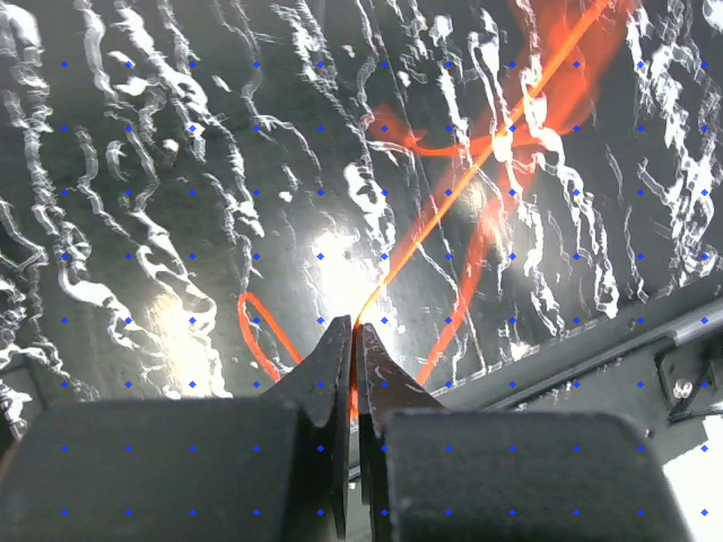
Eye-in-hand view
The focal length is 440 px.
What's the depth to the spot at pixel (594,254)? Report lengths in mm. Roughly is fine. 401
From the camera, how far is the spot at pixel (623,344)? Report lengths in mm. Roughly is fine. 429
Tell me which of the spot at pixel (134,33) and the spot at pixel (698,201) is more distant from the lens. spot at pixel (698,201)
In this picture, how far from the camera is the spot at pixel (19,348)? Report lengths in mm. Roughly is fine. 307
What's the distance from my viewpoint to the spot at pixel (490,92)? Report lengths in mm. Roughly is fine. 373
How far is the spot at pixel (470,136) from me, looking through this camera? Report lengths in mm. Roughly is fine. 371
